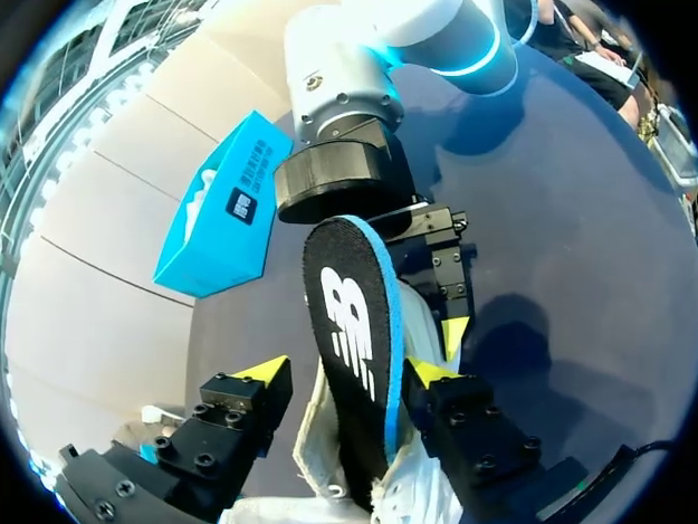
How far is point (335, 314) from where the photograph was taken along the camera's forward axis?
0.354ft

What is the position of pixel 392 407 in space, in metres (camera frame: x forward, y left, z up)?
(0.082, -0.018, -0.059)

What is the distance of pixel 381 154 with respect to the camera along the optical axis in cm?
12.1

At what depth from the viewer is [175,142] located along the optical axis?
1.47 metres

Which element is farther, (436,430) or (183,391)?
(183,391)

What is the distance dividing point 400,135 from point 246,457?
1.266ft

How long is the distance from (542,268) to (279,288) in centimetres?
32.7

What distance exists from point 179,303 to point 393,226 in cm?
169.5

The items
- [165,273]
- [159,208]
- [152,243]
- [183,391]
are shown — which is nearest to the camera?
[165,273]

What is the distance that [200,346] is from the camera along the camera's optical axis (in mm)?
436

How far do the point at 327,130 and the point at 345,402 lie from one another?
7.29 inches

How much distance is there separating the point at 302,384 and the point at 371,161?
0.25 m

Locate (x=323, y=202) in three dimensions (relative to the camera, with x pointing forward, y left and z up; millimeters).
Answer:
(119, 13, 31)

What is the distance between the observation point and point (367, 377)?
94 millimetres

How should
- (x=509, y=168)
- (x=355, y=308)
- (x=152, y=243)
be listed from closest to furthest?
(x=355, y=308)
(x=509, y=168)
(x=152, y=243)

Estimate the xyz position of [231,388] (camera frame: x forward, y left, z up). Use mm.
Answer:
(70, 43, -46)

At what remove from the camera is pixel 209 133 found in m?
1.73

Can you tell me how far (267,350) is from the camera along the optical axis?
30.4 cm

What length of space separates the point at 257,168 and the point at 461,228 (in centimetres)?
40.3

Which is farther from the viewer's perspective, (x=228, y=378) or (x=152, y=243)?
(x=152, y=243)

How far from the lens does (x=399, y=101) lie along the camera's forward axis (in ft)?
0.51

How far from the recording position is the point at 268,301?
0.34m

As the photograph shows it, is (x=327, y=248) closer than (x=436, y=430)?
No
